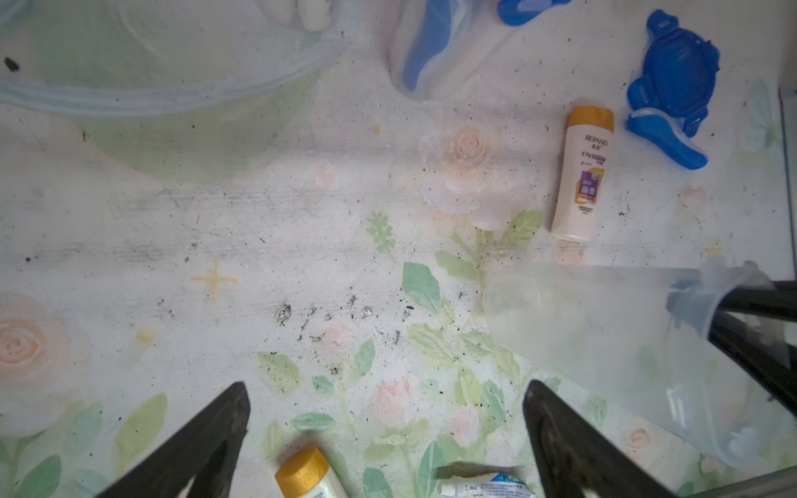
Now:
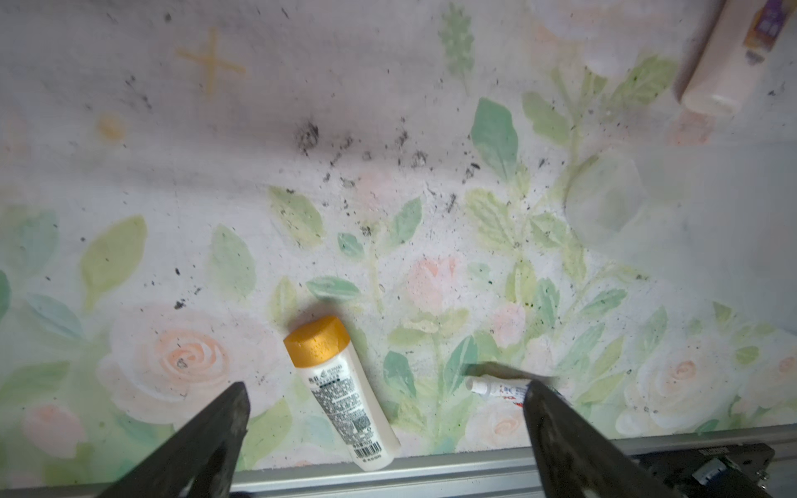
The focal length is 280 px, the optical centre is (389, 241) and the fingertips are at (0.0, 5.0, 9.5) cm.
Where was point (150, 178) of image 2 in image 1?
[172, 364]
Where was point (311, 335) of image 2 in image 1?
[296, 469]
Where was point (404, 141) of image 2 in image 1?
[353, 301]
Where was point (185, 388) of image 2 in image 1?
out of view
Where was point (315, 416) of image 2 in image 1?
out of view
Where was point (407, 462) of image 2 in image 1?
out of view
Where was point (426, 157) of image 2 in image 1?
[372, 309]
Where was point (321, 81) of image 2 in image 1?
[289, 275]
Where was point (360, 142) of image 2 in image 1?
[321, 309]
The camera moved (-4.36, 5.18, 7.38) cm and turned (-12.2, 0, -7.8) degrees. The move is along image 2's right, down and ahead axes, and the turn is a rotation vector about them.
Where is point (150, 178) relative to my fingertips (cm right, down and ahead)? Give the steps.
Same point in image 1: (172, 364)
Lens distortion: small, but non-square pixels can throw off triangulation
Depth ≈ 15.8 cm
Right of the camera ≈ -13.5 cm
Down from the camera ≈ -3.3 cm
Offset = (right, down, depth) − fingertips = (-13.5, -3.3, 15.8) − (0.0, 5.0, 9.5) = (-13.5, -8.3, 6.3) cm
Between the fingers? no
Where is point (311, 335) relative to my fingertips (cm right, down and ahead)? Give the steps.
Same point in image 1: (296, 469)
Lens distortion: small, but non-square pixels can throw off triangulation
Depth ≈ 17.9 cm
Right of the camera ≈ -5.0 cm
Down from the camera ≈ 5.7 cm
Offset = (right, down, depth) − fingertips = (-5.0, 5.7, 17.9) − (0.0, 5.0, 9.5) = (-5.0, 0.7, 8.4) cm
Between the fingers? no
